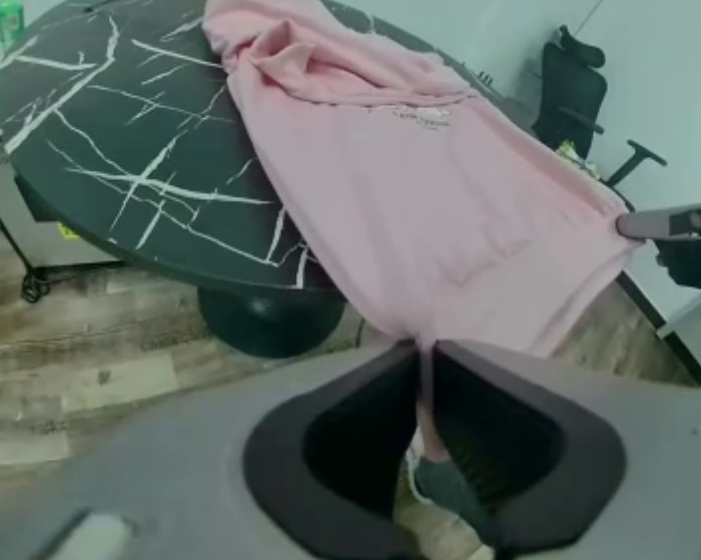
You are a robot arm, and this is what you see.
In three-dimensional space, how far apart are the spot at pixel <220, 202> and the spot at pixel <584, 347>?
60.5 in
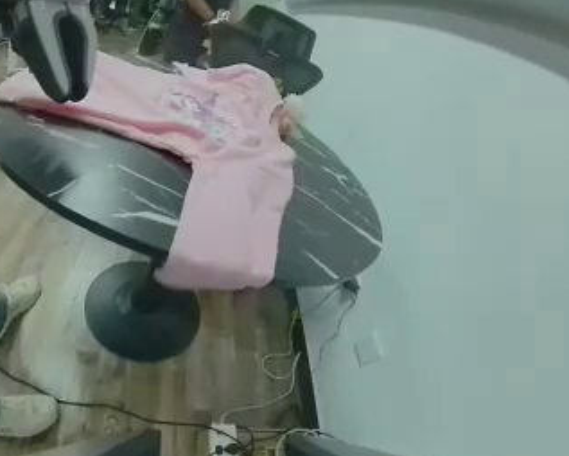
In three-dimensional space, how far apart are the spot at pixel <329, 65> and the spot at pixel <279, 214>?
70.4 in
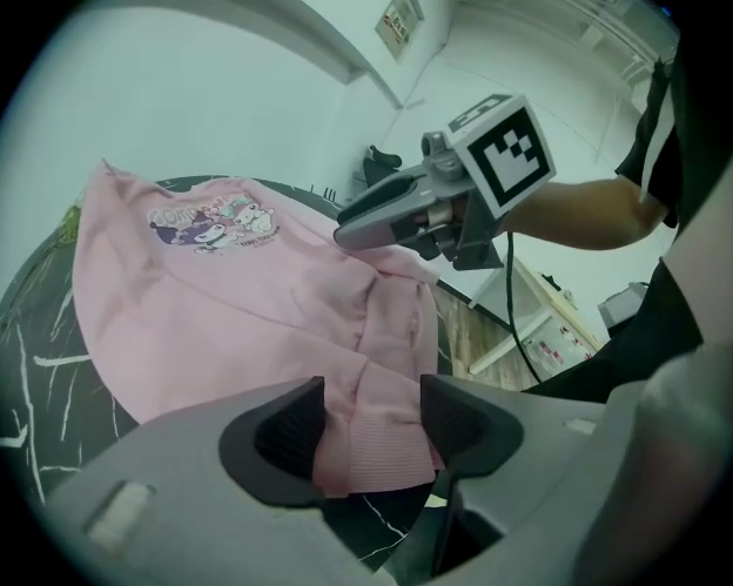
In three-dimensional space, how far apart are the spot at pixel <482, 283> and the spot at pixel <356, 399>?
81.3 in
